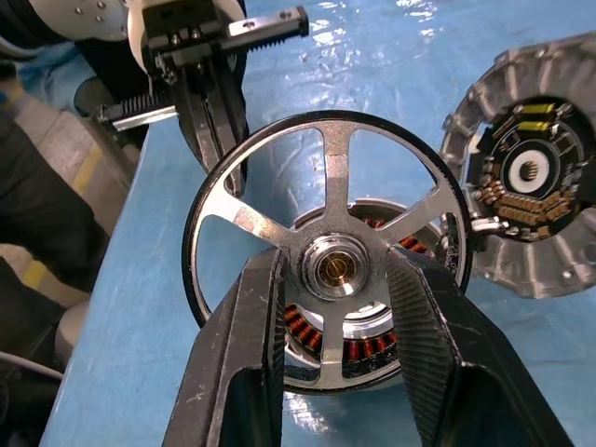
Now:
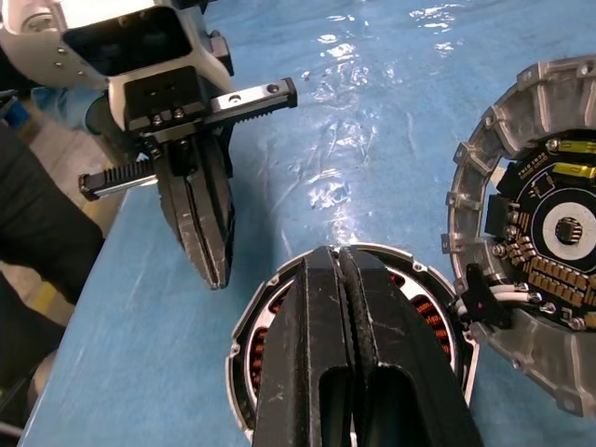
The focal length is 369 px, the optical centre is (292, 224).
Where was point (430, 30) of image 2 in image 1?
[415, 18]
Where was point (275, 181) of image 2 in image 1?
[280, 148]
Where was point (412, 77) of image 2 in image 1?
[399, 60]
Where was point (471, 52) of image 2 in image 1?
[451, 38]
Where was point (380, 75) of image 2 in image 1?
[371, 57]
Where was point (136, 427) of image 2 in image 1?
[174, 342]
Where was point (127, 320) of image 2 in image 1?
[155, 263]
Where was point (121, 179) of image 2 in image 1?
moved
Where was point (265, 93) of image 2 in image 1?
moved
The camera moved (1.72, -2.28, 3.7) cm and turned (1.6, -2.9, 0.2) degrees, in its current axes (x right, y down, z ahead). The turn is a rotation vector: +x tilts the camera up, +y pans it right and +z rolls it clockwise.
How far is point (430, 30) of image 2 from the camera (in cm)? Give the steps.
In image 1: (415, 18)
Lens distortion: small
With the camera's turn undone = (415, 18) rotated by (-1.6, 2.9, -0.2) degrees = (433, 27)
Disparity in x = 433 - 430 = 3 px, too small to triangulate
Depth by eye ≈ 35.2 cm
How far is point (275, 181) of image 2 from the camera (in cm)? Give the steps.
In image 1: (280, 148)
Lens distortion: small
With the camera's turn undone = (280, 148) rotated by (-1.6, 2.9, -0.2) degrees = (298, 159)
Disparity in x = 298 - 275 = 23 px
Pixels from centre = 298 - 292 = 6 px
Depth = (focal length × move right - pixels from centre × move ahead) / disparity = (369 × 1.72 - 6 × 3.7) / 23 = (634.68 - 22.2) / 23 = 612.48 / 23 = 26.6 cm
